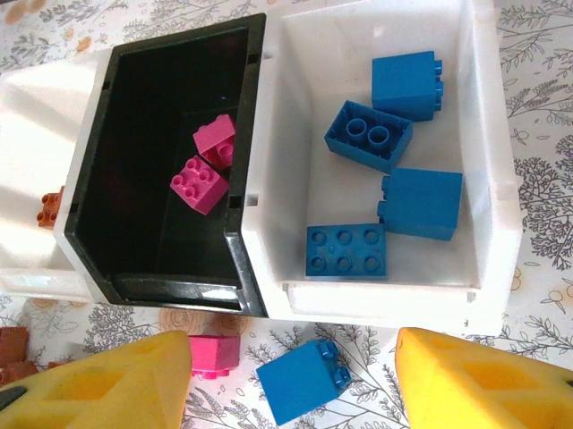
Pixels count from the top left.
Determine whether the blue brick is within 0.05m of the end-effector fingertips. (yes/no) No.
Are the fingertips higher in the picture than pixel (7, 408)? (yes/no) Yes.
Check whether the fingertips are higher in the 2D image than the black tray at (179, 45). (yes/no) No.
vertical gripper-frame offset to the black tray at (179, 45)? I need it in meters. 0.076 up
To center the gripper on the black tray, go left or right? left
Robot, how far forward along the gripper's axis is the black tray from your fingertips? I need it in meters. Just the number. 0.189
